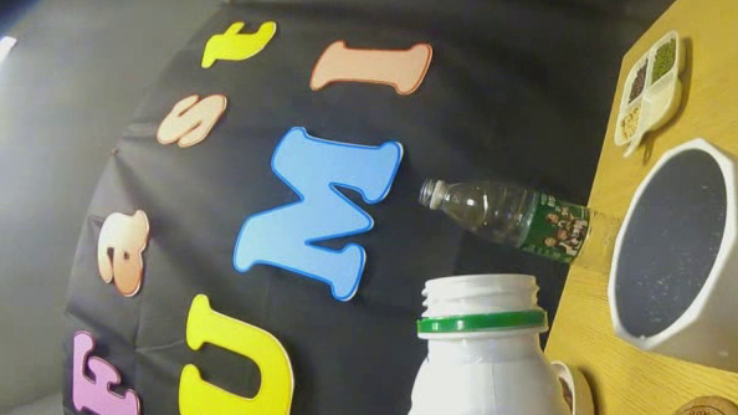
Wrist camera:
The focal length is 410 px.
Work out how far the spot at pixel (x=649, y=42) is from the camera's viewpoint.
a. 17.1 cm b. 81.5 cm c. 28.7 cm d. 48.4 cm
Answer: d.
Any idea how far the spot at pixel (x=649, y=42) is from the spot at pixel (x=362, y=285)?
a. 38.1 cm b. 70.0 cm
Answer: b.
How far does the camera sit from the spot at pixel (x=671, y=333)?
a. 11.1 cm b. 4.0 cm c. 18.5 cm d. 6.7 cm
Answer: d.
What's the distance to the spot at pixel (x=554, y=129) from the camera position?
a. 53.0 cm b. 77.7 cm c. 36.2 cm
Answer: b.
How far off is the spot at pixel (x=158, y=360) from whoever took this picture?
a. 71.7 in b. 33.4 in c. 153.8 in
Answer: b.
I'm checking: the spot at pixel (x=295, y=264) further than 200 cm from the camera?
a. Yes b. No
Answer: b.
